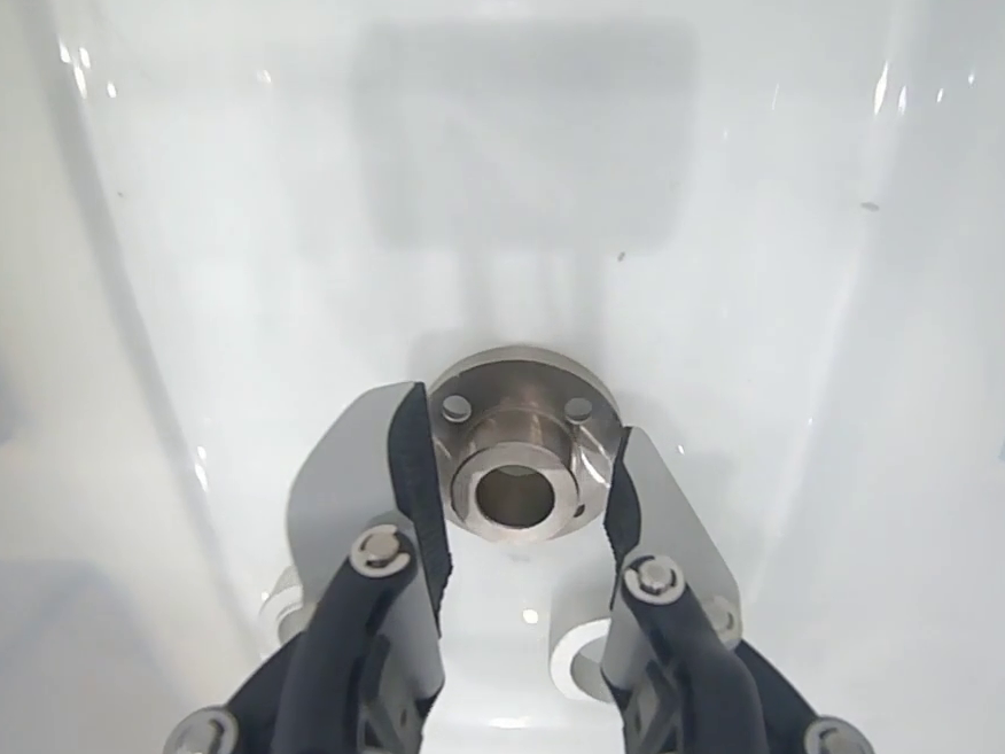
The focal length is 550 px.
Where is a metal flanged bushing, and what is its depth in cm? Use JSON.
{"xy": [529, 435], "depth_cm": 12.6}
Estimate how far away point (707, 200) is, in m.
0.117
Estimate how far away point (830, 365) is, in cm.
13.4
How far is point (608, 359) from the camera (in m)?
0.137
